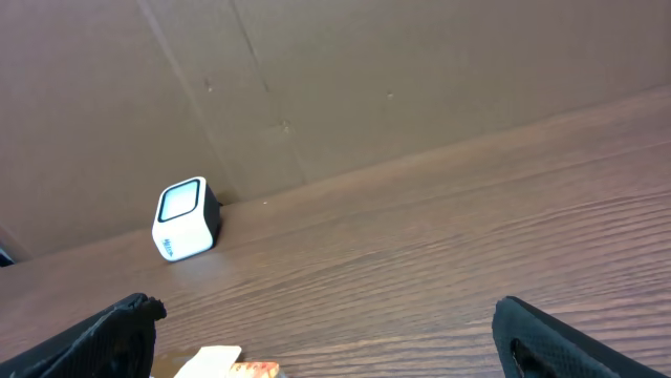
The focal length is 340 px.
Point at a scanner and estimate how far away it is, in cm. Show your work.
Location: (185, 218)
Edges: (152, 231), (220, 206)
Apparent size = √((220 - 152)² + (231 - 206)²) = 72 px
True size ≈ 12.1 cm
Depth = focal length · true size / apparent size = 340 · 12.1 / 72 = 57.1 cm
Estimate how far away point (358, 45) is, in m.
0.54
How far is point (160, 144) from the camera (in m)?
0.65
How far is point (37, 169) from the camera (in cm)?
69.8
